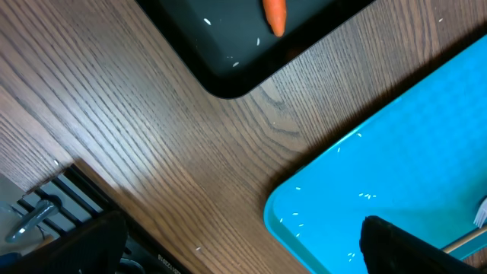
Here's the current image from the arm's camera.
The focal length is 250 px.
The teal tray seen at x=408, y=160 is at a depth of 288 mm.
The sideways correction needed to align the end effector with the black tray seen at x=211, y=46 is 27 mm to the left.
The distance from the fingertips to the carrot is 163 mm.
To bring the tool in line with the teal tray seen at x=408, y=160, nudge it right.
Along the gripper's pointing direction, the black tray seen at x=211, y=46 lies ahead of the fingertips by 151 mm.
To line up on the black tray seen at x=211, y=46, the camera view shows the gripper should go up.
